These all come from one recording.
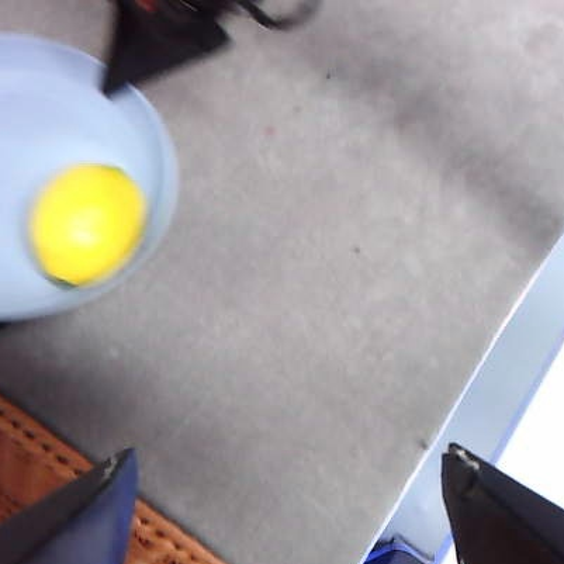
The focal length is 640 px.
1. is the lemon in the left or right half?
Left
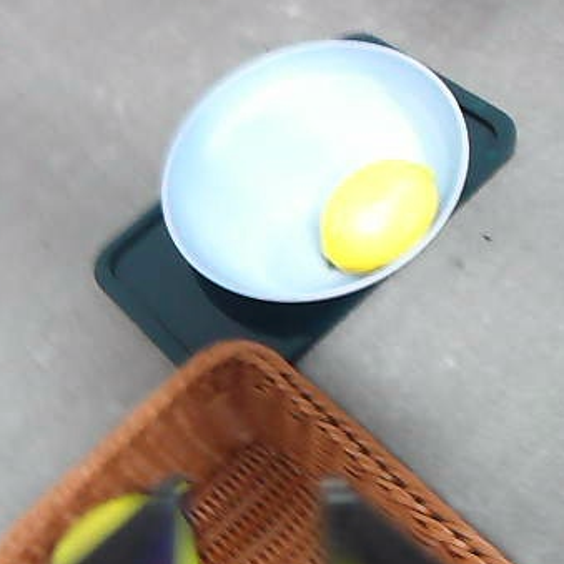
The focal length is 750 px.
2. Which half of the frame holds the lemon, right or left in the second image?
Right
